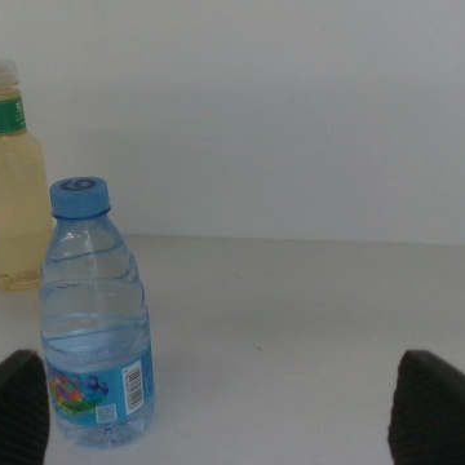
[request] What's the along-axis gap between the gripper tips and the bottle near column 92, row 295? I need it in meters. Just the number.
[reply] 0.188
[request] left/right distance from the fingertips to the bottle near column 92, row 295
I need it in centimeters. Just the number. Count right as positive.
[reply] -6.2
